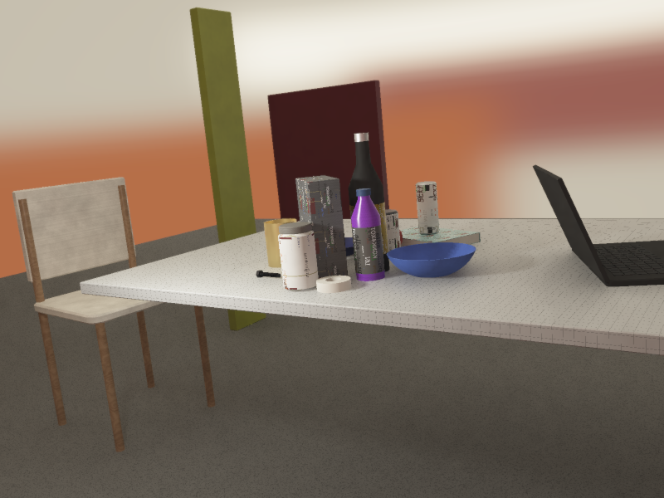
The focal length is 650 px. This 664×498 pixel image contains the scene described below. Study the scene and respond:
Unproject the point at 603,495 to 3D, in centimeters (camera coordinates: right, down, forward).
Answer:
(67.6, 61.4, 160.6)

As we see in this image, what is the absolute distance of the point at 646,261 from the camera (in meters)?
1.234

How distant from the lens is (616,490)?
1625 mm

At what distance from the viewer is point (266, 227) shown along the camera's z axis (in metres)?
1.557

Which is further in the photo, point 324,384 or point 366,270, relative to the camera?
point 324,384

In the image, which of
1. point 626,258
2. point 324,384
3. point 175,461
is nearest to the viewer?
point 626,258

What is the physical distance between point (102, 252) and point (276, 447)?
3.310ft

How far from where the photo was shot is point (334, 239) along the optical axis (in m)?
1.346

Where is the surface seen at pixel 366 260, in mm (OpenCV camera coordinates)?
(71, 23, 1330)

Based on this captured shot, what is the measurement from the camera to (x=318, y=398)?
2349 millimetres

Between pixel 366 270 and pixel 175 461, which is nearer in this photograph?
pixel 366 270

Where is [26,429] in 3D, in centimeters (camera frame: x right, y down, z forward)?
(-110.0, 64.9, 232.3)

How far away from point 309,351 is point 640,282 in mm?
1900

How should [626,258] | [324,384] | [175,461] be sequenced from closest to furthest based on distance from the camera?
[626,258] → [175,461] → [324,384]

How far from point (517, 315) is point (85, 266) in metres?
1.815

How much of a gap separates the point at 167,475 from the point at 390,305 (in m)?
1.121

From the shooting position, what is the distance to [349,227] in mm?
2075

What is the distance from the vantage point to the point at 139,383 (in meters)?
2.666

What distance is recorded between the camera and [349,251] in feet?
5.184

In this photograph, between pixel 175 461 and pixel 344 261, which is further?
pixel 175 461

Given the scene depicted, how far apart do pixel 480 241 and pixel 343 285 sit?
53.1 cm

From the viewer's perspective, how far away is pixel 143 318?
8.408 ft

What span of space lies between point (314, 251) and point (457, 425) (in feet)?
3.335
